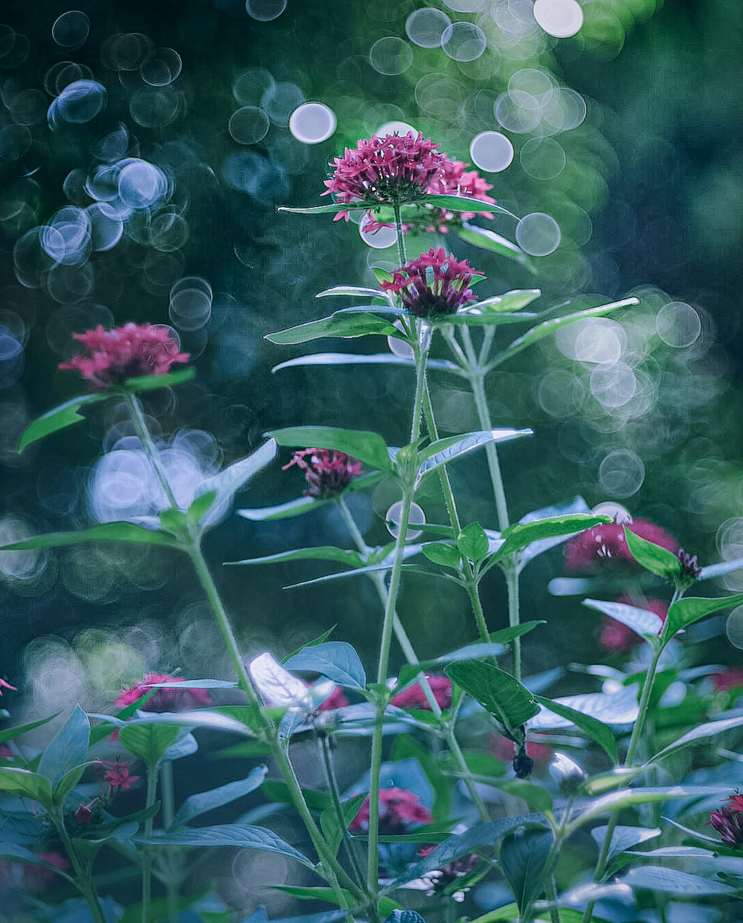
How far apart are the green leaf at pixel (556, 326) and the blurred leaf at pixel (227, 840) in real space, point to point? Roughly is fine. About 30 cm, straight-line.
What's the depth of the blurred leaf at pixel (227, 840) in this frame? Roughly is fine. Depth: 49 cm.
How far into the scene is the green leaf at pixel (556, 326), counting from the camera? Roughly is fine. 56 cm, roughly.
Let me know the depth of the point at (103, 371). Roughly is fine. I'd estimate 51 cm.
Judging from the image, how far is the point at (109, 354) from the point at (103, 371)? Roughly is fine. Close to 1 cm.
